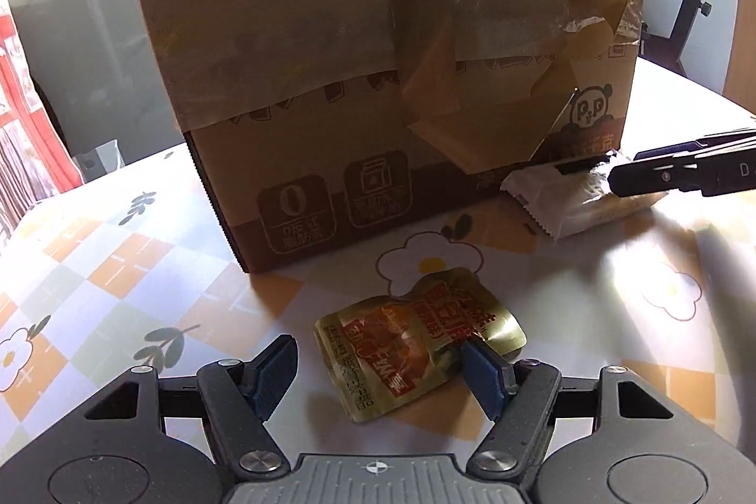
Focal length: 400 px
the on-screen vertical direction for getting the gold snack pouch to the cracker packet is up
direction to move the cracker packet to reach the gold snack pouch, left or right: left
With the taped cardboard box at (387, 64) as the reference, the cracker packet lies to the right in the picture.
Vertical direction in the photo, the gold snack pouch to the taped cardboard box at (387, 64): up.
